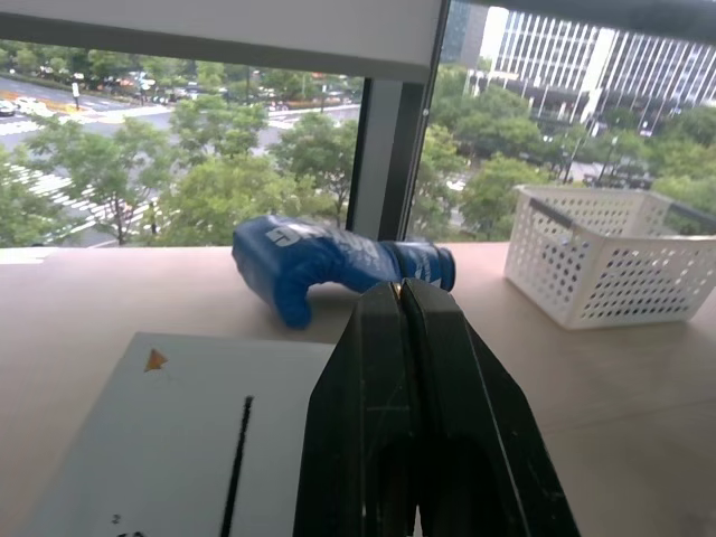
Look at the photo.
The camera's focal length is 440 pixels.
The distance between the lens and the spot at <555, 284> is 19.3 inches.
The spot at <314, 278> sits 15.5 inches from the camera.
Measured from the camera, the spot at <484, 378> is 2.6 inches away.
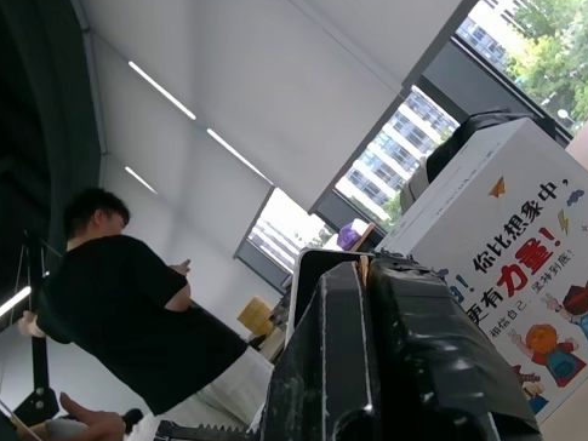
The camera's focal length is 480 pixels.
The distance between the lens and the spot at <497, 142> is 12.1 inches.
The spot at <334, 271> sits 3.3 inches from the camera.
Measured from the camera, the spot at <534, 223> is 11.7 inches away.
